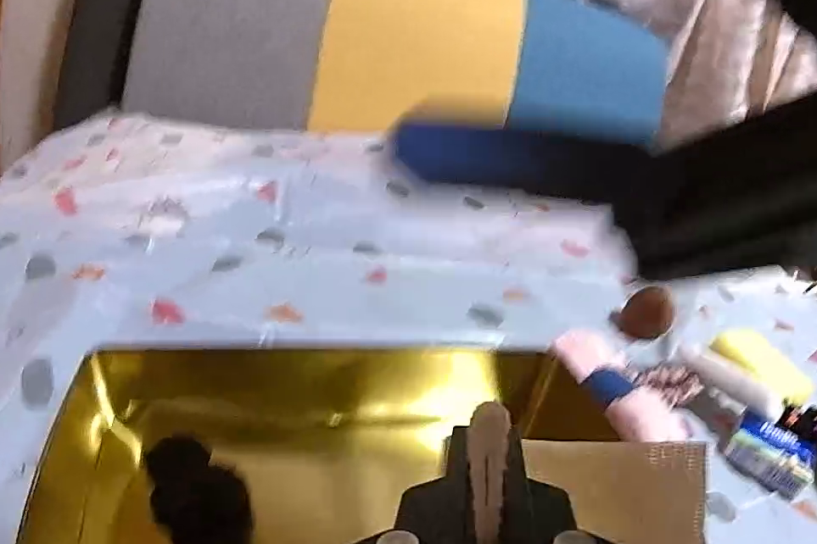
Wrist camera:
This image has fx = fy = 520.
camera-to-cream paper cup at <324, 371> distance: not found
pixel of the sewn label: no sewn label visible
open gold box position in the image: <292, 388>
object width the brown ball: 6.1 cm
